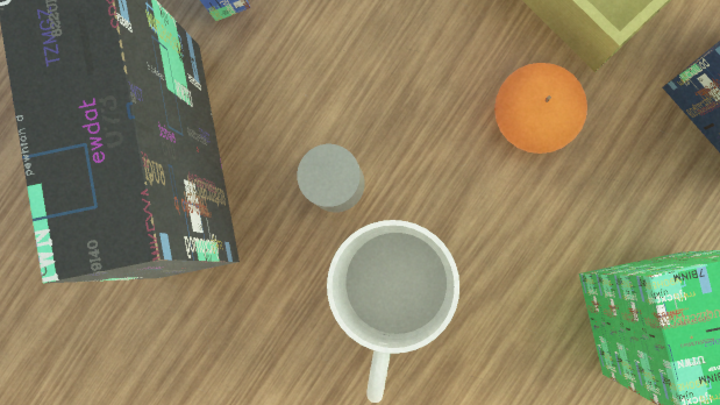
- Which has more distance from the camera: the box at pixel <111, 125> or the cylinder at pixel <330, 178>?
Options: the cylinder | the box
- the cylinder
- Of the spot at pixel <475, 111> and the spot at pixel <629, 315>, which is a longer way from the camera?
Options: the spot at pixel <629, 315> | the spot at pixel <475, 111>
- the spot at pixel <475, 111>
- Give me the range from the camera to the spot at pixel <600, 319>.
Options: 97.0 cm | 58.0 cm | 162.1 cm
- 58.0 cm
